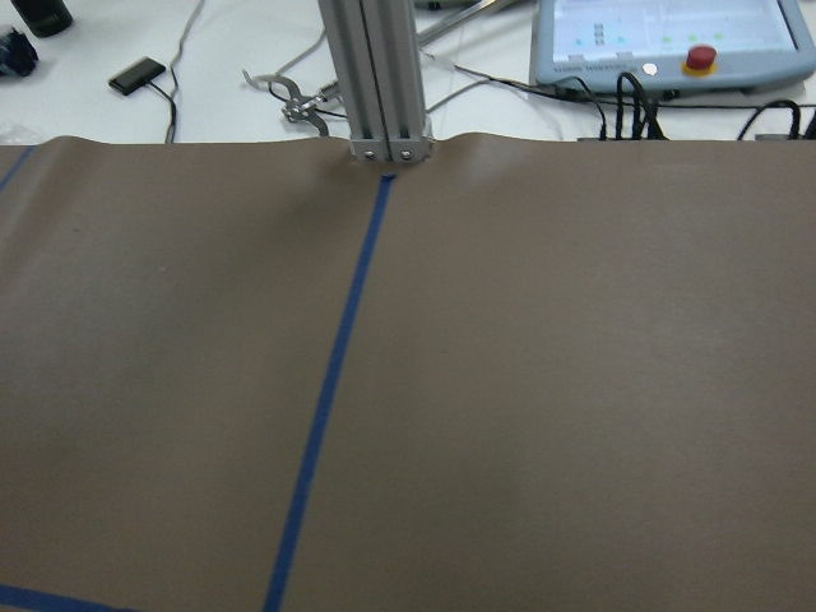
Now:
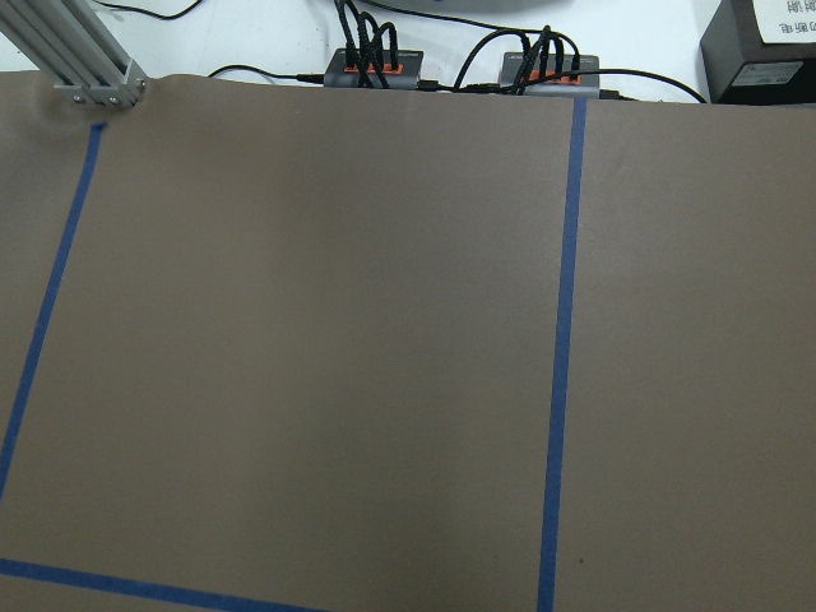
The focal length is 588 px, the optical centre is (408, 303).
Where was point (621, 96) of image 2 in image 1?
out of view
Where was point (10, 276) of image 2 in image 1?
[304, 307]
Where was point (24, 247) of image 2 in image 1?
[318, 281]
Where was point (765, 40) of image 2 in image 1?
out of view
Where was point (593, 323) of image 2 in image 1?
out of view
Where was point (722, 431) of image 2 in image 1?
out of view
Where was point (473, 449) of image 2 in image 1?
out of view
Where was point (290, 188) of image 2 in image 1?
[602, 222]
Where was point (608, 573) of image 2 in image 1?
out of view
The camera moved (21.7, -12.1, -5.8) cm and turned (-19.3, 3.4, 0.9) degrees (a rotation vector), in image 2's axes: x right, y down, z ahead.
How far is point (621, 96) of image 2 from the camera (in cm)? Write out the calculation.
In image 1: out of view, so can't triangulate
Depth ≈ 55.9 cm
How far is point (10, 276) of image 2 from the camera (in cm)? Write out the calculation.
In image 1: (304, 307)
Lens distortion: small
Without the rotation = (304, 307) rotated by (19.3, -3.4, -0.9) degrees = (259, 102)
Disparity in x = 259 - 10 = 249 px
Pixels from centre = 259 - 408 = -149 px
Depth = (focal length * move right - pixels from centre * move ahead) / disparity = (588 * 21.7 - (-149) * (-5.8)) / 249 = (12759.6 - 864.2) / 249 = 11895.4 / 249 = 47.8 cm
